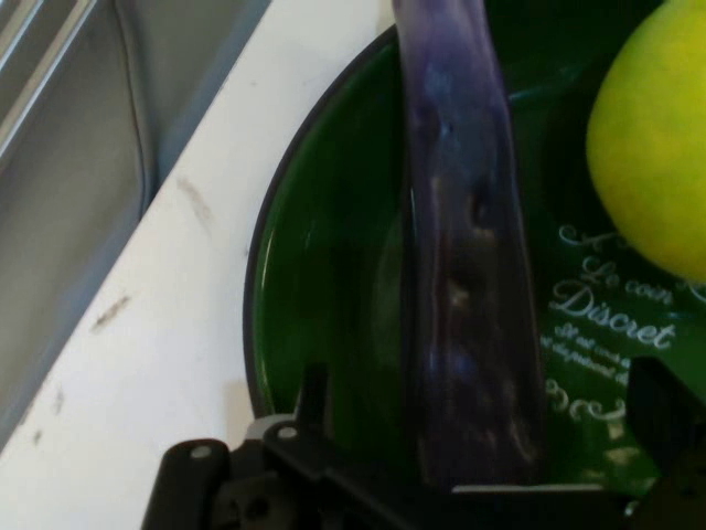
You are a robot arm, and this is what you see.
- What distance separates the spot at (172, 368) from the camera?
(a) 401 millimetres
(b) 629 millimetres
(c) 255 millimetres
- (c) 255 millimetres
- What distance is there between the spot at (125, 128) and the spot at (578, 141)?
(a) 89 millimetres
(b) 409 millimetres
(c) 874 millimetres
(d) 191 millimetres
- (b) 409 millimetres
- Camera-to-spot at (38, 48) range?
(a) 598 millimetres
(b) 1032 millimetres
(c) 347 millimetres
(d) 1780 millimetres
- (c) 347 millimetres
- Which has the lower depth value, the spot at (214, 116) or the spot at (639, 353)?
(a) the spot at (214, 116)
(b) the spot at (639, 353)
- (b) the spot at (639, 353)
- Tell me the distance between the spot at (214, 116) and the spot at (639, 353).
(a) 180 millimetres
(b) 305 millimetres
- (a) 180 millimetres
